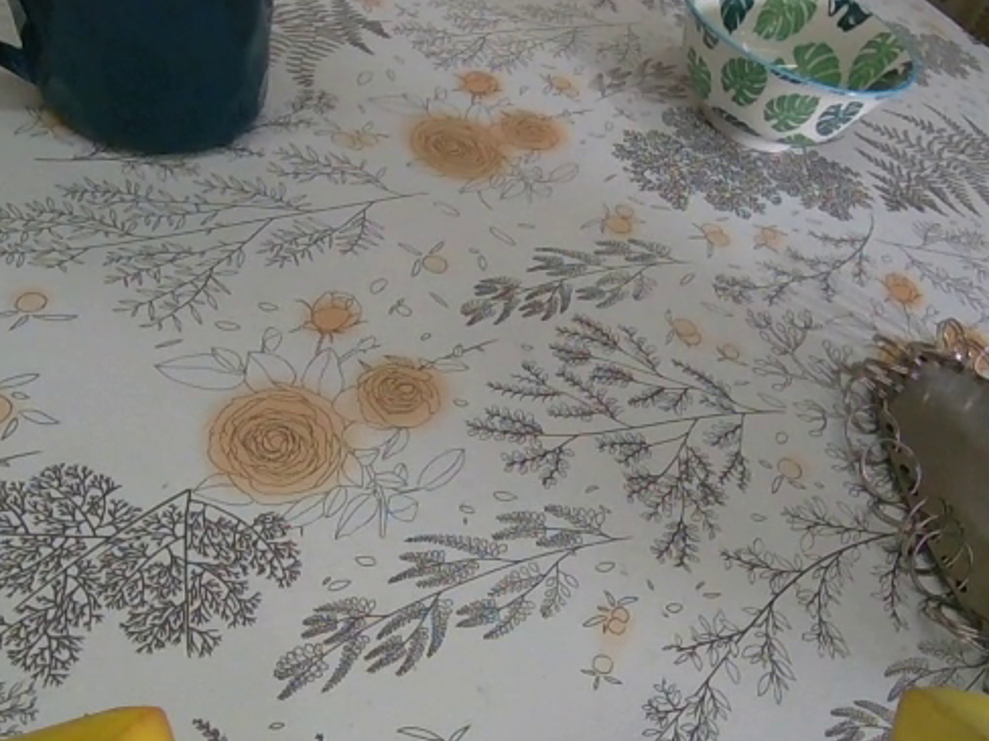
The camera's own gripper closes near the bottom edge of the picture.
TCP delta to the leaf-patterned bowl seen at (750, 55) ... 100 mm to the right, 76 mm up and 319 mm forward.
